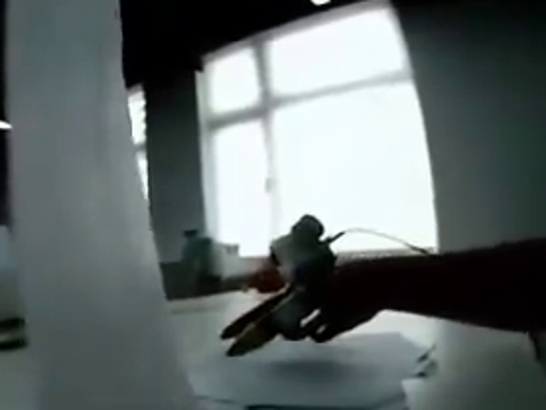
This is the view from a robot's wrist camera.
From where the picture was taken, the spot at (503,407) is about 28.5cm away.
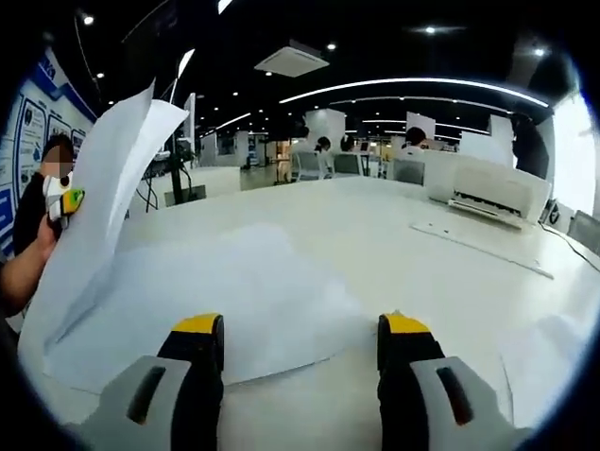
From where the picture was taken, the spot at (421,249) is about 21.3cm away.
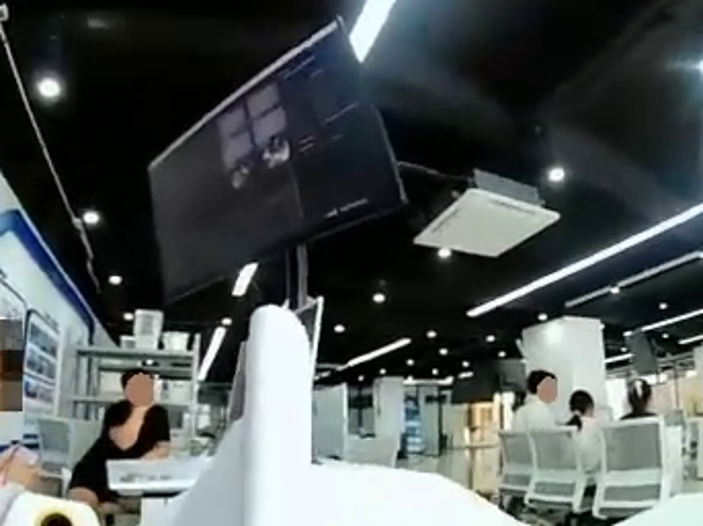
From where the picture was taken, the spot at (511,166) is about 316.2cm away.
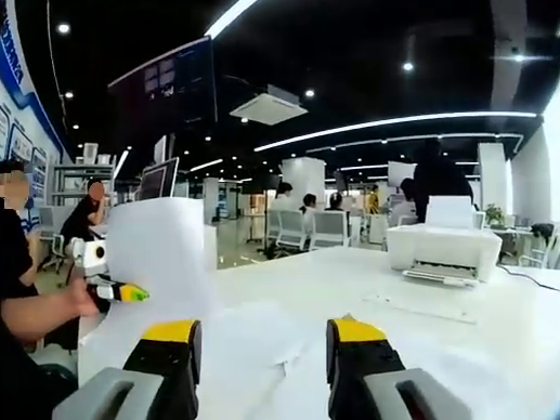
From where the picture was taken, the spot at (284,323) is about 38.4cm away.
